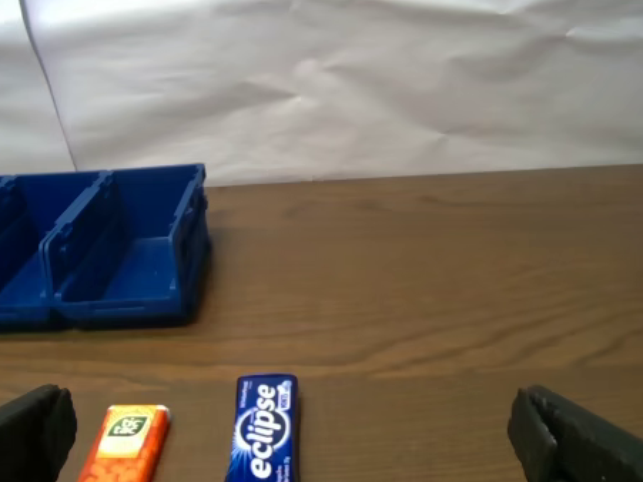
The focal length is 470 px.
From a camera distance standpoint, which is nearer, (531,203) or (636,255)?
(636,255)

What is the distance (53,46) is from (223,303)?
1.208ft

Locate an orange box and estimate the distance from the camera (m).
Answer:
(130, 441), 0.263 m

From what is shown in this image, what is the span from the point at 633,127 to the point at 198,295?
1.958ft

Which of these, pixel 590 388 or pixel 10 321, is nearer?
pixel 590 388

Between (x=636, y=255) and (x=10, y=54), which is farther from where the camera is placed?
(x=10, y=54)

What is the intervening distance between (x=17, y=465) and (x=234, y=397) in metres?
0.255

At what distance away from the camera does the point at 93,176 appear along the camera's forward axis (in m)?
0.459

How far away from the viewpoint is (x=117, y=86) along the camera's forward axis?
1.778 feet

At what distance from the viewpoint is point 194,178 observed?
0.427 m

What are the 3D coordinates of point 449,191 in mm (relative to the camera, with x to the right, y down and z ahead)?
(160, -61, 593)

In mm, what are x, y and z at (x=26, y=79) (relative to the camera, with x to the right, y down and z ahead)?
(-347, -190, 528)

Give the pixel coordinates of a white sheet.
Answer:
(387, 67)

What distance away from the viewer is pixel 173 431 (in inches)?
11.40

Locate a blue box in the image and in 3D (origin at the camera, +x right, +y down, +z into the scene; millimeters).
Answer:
(265, 431), at (-32, 108, 264)

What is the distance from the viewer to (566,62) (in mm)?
579

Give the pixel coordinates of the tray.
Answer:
(30, 253)

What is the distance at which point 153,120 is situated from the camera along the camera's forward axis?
0.567 metres

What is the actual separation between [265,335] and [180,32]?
0.364 meters

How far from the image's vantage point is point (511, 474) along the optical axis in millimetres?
265

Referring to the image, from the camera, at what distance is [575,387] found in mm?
318
